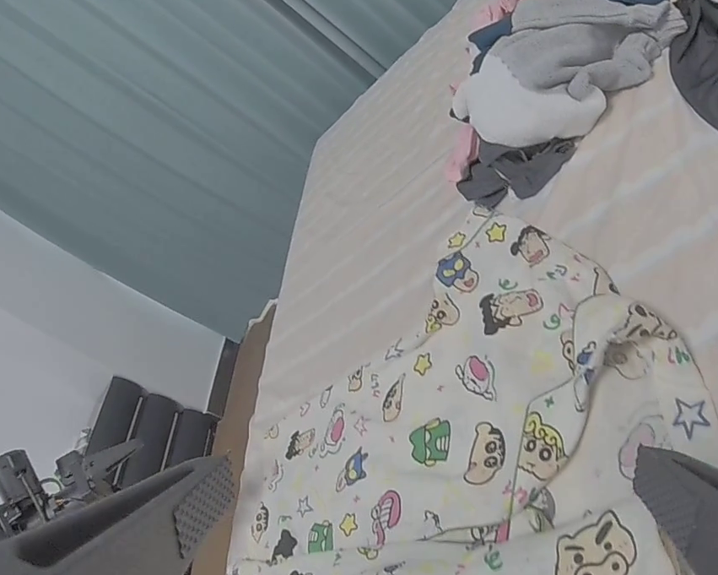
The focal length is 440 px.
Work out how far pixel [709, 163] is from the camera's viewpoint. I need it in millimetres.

approximately 275 mm

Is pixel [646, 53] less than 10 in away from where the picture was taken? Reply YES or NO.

NO

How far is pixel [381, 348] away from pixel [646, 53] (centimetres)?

approximately 45.8 cm

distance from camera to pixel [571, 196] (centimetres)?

approximately 39.1 cm

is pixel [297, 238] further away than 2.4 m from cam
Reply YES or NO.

NO

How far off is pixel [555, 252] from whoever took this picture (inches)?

approximately 13.8 in

